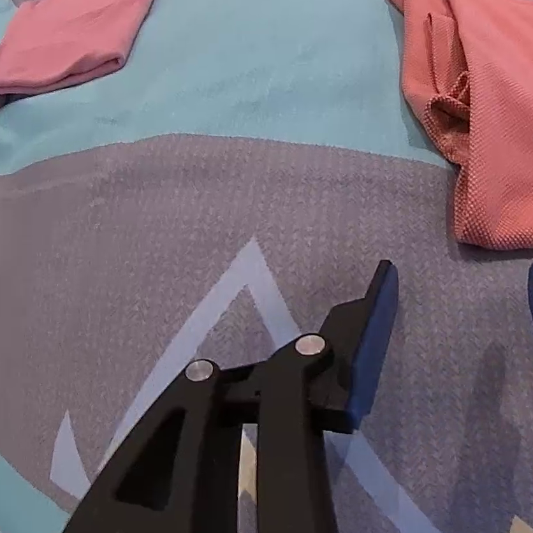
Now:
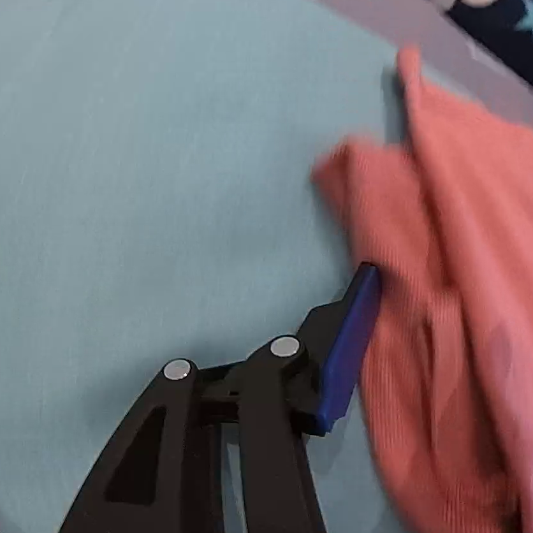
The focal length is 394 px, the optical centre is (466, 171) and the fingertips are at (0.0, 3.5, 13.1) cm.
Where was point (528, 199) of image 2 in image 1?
out of view
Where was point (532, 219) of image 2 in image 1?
out of view
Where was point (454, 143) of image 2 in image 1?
out of view
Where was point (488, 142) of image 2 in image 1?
[507, 3]
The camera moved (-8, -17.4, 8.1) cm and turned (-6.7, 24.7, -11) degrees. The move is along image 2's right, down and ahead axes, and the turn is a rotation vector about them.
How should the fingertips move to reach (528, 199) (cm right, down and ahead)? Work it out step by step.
Same point in image 1: out of view, so can't triangulate
Depth by eye ≈ 22.2 cm
Right of the camera = (x - centre x) × depth / focal length = (528 - 466) × 22.2 / 394 = 3.5 cm
Down from the camera = (y - centre y) × depth / focal length = (199 - 171) × 22.2 / 394 = 1.6 cm
From the fingertips = (right, down, depth) - fingertips = (3.5, 1.6, 22.2) - (0.0, 3.5, 13.1) = (3.5, -1.9, 9.1) cm
Between the fingers? no
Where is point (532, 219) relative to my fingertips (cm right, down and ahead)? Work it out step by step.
Same point in image 1: out of view, so can't triangulate
Depth by eye ≈ 21.4 cm
Right of the camera = (x - centre x) × depth / focal length = (532 - 466) × 21.4 / 394 = 3.6 cm
Down from the camera = (y - centre y) × depth / focal length = (219 - 171) × 21.4 / 394 = 2.6 cm
From the fingertips = (right, down, depth) - fingertips = (3.6, 2.6, 21.4) - (0.0, 3.5, 13.1) = (3.6, -0.9, 8.3) cm
Between the fingers? no
